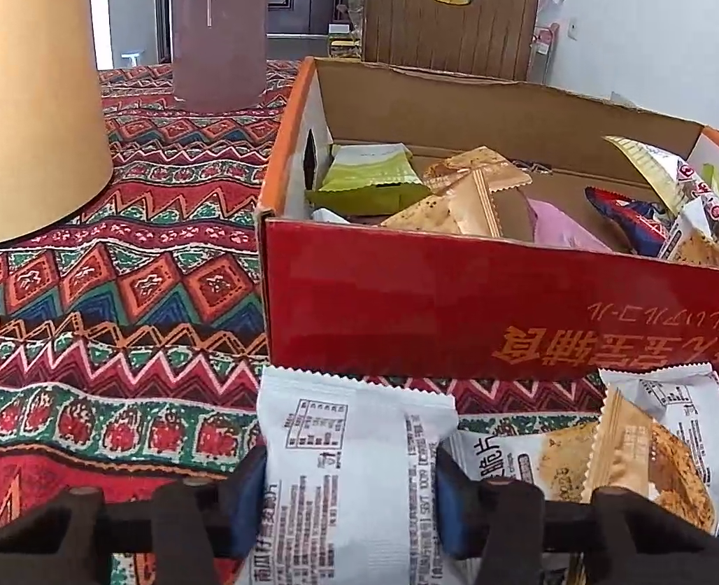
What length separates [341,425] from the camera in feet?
0.436

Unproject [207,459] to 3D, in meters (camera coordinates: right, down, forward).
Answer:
(-0.052, 0.056, 0.166)

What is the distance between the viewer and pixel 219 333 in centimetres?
21.5

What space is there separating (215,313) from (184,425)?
0.062 meters

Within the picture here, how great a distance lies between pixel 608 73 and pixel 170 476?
1729 millimetres

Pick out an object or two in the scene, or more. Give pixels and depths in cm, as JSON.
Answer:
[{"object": "red box", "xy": [497, 312], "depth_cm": 17.9}, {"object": "white snack packet", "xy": [354, 480], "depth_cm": 11.9}]

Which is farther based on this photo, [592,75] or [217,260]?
[592,75]

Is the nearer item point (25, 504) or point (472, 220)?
point (25, 504)

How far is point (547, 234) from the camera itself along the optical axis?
21.7 cm

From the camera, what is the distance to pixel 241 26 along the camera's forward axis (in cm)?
40.4

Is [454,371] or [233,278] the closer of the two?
[454,371]

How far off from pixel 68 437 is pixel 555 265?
180 mm

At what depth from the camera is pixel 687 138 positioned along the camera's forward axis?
35.5 cm

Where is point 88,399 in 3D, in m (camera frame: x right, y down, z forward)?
(-0.105, 0.040, 0.180)

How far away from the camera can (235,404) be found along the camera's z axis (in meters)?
0.187

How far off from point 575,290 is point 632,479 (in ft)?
0.237

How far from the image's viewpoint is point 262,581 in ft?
0.337

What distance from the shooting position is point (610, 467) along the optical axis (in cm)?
12.3
